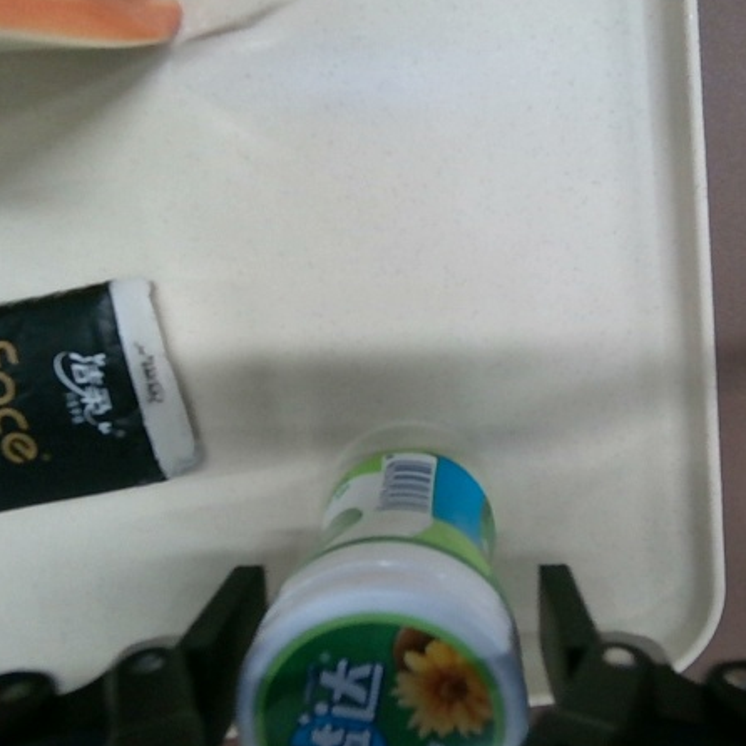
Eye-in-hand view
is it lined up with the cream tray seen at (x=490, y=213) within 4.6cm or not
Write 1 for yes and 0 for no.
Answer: 0
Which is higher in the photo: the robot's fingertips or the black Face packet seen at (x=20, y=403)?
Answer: In the photo, the black Face packet seen at (x=20, y=403) appears higher than the robot's fingertips.
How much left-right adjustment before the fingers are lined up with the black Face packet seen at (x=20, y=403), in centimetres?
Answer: Measured left/right from the fingertips, the black Face packet seen at (x=20, y=403) sits 10cm left.
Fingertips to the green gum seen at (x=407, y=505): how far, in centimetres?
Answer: The separation between the fingertips and the green gum seen at (x=407, y=505) measures 2cm.
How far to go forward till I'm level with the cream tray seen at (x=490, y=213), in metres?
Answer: The remaining forward travel before the fingers are even with the cream tray seen at (x=490, y=213) is 0.04m.
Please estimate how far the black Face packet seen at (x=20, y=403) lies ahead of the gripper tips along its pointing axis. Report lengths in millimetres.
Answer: The forward distance from the fingertips along the gripper's pointing direction to the black Face packet seen at (x=20, y=403) is 10mm.
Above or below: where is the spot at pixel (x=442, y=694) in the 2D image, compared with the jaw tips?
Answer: The spot at pixel (x=442, y=694) appears below the jaw tips in the 2D image.
